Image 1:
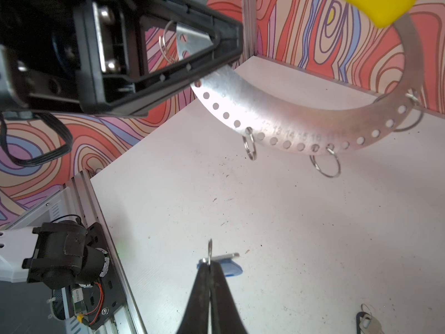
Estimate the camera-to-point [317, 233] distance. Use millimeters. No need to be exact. Approx. 357 mm
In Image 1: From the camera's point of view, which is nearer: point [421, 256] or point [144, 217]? Point [421, 256]
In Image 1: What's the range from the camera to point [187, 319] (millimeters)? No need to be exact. Approx. 60 mm
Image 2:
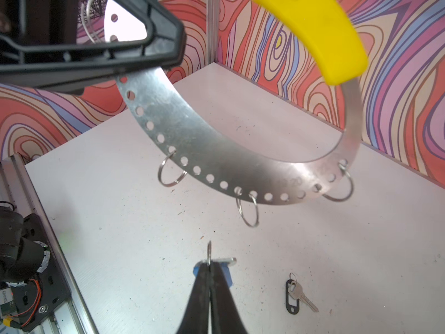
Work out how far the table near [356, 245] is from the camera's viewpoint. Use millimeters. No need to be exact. Approx. 399 mm
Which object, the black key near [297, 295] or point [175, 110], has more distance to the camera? The black key near [297, 295]
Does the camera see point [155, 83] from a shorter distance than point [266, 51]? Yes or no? Yes
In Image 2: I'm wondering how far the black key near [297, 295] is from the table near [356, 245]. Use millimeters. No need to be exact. Approx. 162 mm
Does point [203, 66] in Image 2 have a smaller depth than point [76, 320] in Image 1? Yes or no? No
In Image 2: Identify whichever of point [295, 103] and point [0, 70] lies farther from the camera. Point [295, 103]
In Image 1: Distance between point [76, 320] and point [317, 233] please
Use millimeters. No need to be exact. Approx. 478 mm
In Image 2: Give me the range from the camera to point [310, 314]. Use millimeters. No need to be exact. Approx. 328 mm
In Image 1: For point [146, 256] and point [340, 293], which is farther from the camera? Point [146, 256]
